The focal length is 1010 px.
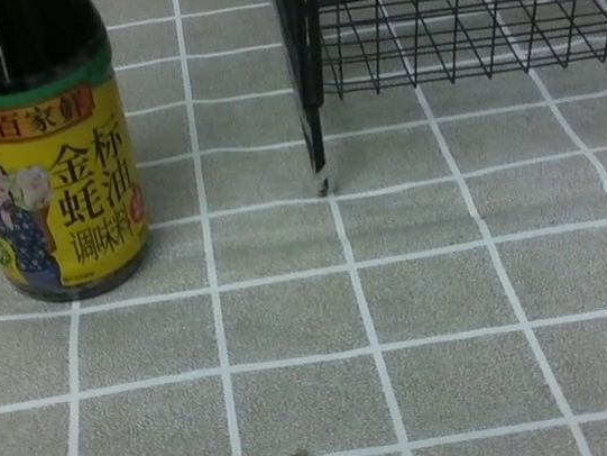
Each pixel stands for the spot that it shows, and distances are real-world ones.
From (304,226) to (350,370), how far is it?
0.072m

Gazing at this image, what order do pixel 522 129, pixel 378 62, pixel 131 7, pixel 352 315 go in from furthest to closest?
pixel 131 7
pixel 378 62
pixel 522 129
pixel 352 315

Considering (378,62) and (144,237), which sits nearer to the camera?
(144,237)

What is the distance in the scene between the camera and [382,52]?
45.3 cm

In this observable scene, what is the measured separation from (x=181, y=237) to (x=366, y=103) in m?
0.106

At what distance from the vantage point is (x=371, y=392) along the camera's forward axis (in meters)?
0.301

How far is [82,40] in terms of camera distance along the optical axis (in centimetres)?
29.4

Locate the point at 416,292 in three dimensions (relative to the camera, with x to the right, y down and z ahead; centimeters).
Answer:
(3.7, 2.1, 33.3)

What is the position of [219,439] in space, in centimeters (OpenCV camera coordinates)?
(-2.4, 6.1, 29.0)

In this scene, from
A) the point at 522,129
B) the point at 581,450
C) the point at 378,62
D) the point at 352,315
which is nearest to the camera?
the point at 581,450

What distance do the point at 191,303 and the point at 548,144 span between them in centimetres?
15.3

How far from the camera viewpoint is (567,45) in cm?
44.7

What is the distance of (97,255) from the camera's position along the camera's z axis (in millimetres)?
331

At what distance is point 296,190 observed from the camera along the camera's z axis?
0.381 meters

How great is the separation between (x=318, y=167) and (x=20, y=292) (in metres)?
0.117

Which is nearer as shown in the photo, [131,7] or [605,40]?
[605,40]

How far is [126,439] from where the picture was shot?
0.959 feet

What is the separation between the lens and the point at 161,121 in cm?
42.6

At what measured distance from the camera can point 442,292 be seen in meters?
0.333

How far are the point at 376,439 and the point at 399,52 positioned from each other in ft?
0.703

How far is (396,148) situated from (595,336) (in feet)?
0.387

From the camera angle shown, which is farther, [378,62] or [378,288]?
[378,62]

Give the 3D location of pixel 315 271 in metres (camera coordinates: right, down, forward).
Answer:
(0.004, 0.015, 0.344)
